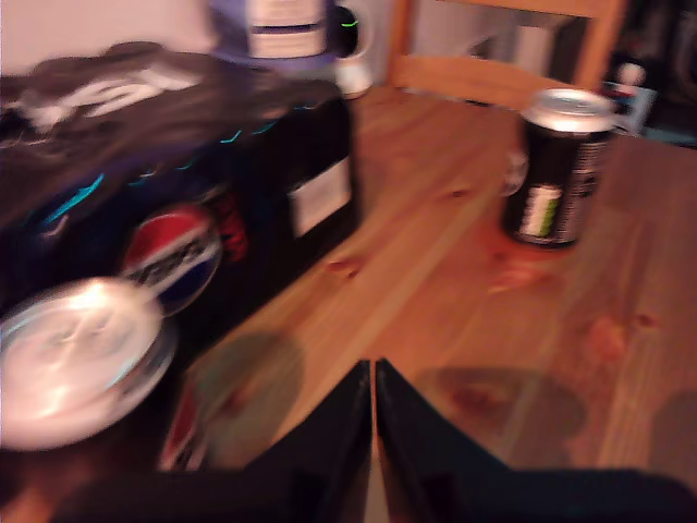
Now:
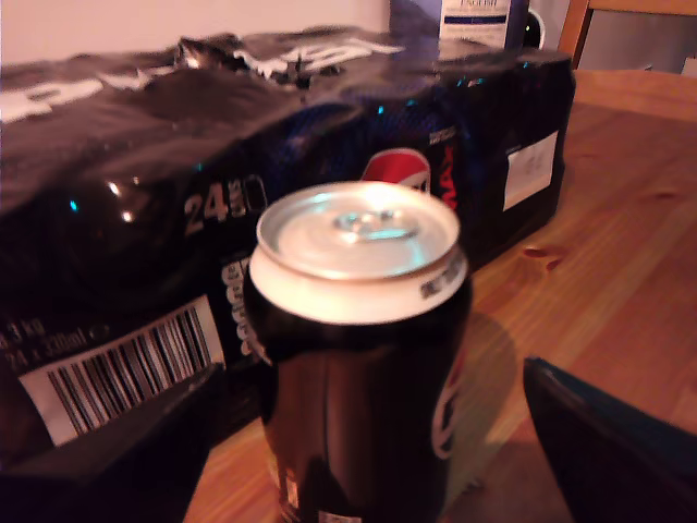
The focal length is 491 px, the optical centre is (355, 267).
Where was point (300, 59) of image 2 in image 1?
[88, 102]
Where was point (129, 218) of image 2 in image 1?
out of view
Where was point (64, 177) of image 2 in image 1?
out of view
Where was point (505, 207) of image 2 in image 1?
[299, 234]
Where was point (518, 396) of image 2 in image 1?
[299, 411]
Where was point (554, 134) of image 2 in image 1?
[343, 161]
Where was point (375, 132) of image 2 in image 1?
[137, 204]
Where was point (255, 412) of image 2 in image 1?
hidden
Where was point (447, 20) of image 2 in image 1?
[255, 30]
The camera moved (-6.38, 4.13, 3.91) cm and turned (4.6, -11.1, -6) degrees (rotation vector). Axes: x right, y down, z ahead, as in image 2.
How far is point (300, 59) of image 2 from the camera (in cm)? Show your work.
In image 1: (88, 102)
Lens distortion: small
Corrected for the turn = (88, 102) rotated by (-4.6, 11.1, 6) degrees = (220, 136)
Shift in x = 220 − 300 = -80 px
Pixels from centre = 220 − 355 = -135 px
Depth = (focal length × move right − pixels from centre × move ahead) ÷ shift = (491 × (-6.38) − (-135) × 3.91) ÷ (-80) = (-3132.58 − (-527.85)) ÷ (-80) = -2604.73 ÷ (-80) = 32.6 cm
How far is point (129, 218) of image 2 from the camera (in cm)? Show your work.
In image 1: out of view, so can't triangulate
Estimated depth ≈ 15.1 cm
